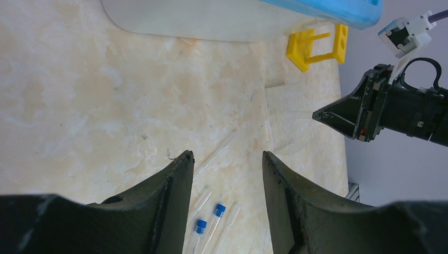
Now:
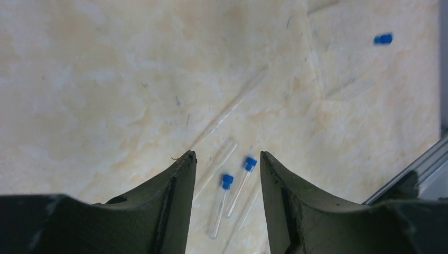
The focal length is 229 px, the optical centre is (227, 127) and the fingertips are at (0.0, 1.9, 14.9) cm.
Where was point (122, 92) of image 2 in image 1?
[125, 142]
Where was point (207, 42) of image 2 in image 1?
[196, 107]
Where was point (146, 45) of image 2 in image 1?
[150, 105]
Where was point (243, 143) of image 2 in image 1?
[215, 191]
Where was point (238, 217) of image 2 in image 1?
out of view
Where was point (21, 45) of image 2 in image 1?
[50, 96]
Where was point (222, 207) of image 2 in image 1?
[195, 250]
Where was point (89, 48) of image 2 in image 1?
[105, 103]
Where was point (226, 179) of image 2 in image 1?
[201, 223]
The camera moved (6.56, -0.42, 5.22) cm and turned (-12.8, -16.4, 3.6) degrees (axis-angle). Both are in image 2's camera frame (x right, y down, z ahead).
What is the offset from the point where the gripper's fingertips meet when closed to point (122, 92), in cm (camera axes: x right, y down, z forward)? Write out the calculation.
In image 1: (125, 142)
Lens distortion: small
With the camera's turn undone = (125, 142) rotated by (12.8, 16.4, -3.6) degrees = (196, 95)
Parallax in x = 196 − 122 = 74 px
Pixels from centre = 196 − 227 = -31 px
Depth = (focal length × move right − pixels from centre × move ahead) ÷ parallax = (229 × 6.56 − (-31) × 5.22) ÷ 74 = (1502.24 − (-161.82)) ÷ 74 = 1664.06 ÷ 74 = 22.5 cm
Right of the camera = (x − centre x) × depth ÷ focal length = (122 − 227) × 22.5 ÷ 229 = -10.3 cm
Down from the camera = (y − centre y) × depth ÷ focal length = (92 − 127) × 22.5 ÷ 229 = -3.4 cm
Offset = (right, down, depth) − fingertips = (-10.3, -3.4, 22.5) − (0.0, 1.9, 14.9) = (-10.3, -5.3, 7.6) cm
Would the fingertips close on that exact spot? no
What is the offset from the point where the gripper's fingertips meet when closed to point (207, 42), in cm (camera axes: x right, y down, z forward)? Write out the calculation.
In image 1: (196, 107)
Lens distortion: small
With the camera's turn undone = (196, 107) rotated by (12.8, 16.4, -3.6) degrees = (259, 53)
Parallax in x = 259 − 207 = 52 px
Pixels from centre = 259 − 227 = 32 px
Depth = (focal length × move right − pixels from centre × move ahead) ÷ parallax = (229 × 6.56 − 32 × 5.22) ÷ 52 = (1502.24 − 167.04) ÷ 52 = 1335.2 ÷ 52 = 25.7 cm
Right of the camera = (x − centre x) × depth ÷ focal length = (207 − 227) × 25.7 ÷ 229 = -2.2 cm
Down from the camera = (y − centre y) × depth ÷ focal length = (42 − 127) × 25.7 ÷ 229 = -9.5 cm
Offset = (right, down, depth) − fingertips = (-2.2, -9.5, 25.7) − (0.0, 1.9, 14.9) = (-2.2, -11.4, 10.8) cm
Would the fingertips close on that exact spot? no
